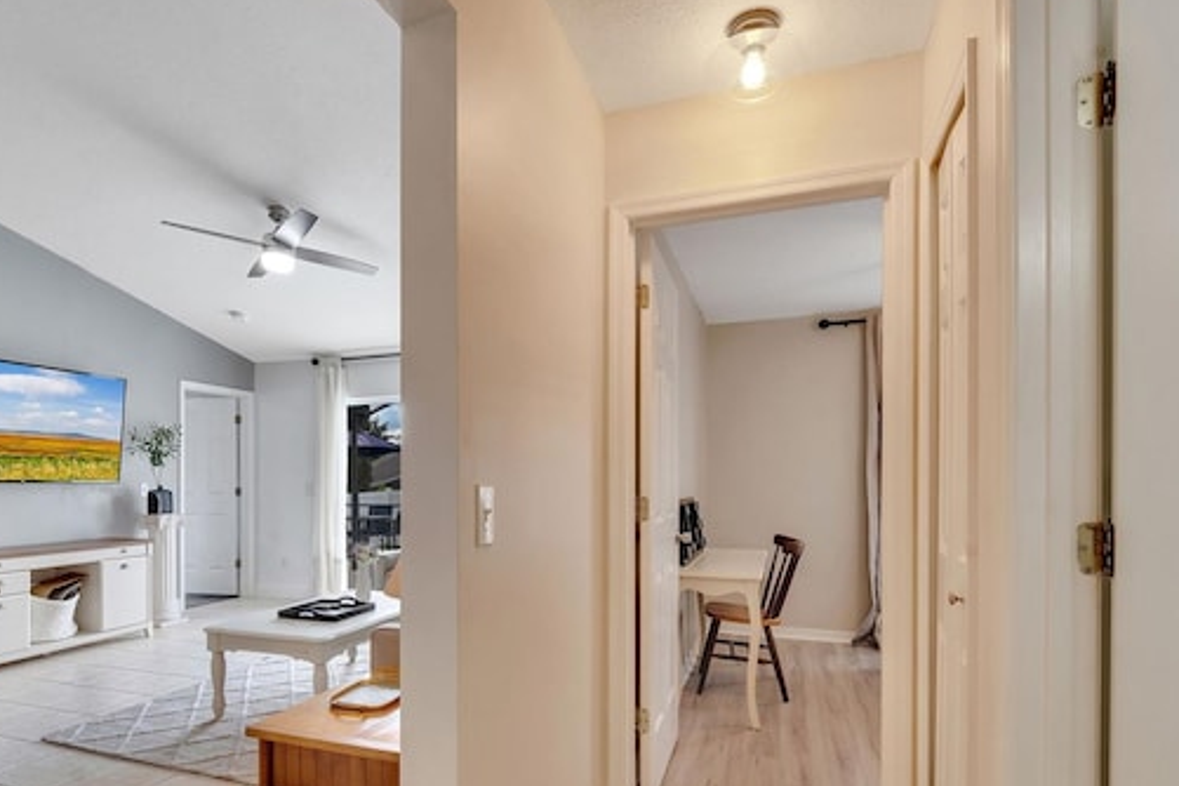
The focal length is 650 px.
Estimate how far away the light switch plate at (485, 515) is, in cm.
131.2
